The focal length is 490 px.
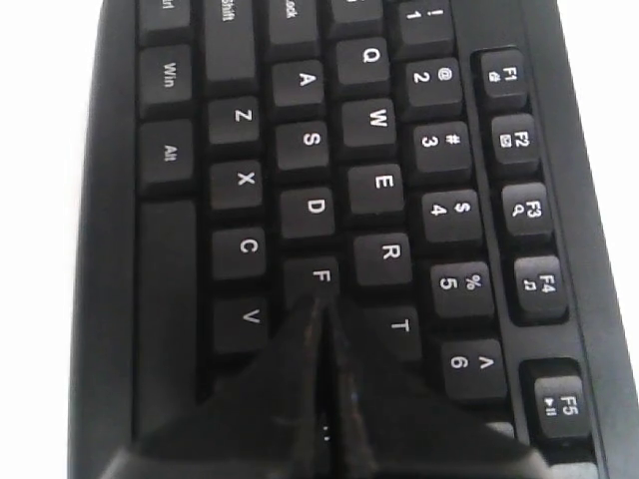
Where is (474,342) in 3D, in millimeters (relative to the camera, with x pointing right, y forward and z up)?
(39, 123, -30)

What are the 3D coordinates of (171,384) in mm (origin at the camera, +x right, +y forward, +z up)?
(-38, 127, -42)

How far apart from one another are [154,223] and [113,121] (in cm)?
3.6

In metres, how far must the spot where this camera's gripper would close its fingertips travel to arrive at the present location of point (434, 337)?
0.029

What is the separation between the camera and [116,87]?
0.150 metres

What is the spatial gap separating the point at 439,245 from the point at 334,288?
30 mm

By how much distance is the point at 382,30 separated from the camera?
0.476 ft

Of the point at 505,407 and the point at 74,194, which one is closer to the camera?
the point at 505,407

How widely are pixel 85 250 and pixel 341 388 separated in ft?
0.318

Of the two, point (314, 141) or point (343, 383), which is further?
point (314, 141)

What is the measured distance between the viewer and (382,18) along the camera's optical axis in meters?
0.146

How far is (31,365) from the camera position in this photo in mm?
149

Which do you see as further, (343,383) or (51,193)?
(51,193)

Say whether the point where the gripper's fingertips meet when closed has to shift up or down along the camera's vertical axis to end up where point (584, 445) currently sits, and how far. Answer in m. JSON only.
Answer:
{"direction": "down", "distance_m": 0.020}

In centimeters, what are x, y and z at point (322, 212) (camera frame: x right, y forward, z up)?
(0.1, 13.3, 0.2)

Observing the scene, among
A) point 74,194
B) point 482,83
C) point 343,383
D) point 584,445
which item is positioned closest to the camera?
point 343,383

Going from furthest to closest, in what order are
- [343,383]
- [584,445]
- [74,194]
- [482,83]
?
[74,194] > [482,83] > [584,445] > [343,383]

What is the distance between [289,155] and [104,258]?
59 millimetres

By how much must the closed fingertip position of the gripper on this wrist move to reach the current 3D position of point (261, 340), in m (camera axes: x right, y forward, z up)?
(-0.016, 0.007, 0.002)

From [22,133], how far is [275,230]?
0.097 metres

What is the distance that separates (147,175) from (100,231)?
2.1 cm

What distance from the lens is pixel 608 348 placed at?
0.122m

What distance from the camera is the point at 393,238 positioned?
13.0 centimetres

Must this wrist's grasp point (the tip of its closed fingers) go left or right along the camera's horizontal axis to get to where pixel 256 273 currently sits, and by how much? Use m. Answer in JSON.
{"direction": "left", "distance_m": 0.018}

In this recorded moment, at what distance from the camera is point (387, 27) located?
5.73 inches

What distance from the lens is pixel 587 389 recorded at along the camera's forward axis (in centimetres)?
12.1

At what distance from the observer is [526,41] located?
0.467ft
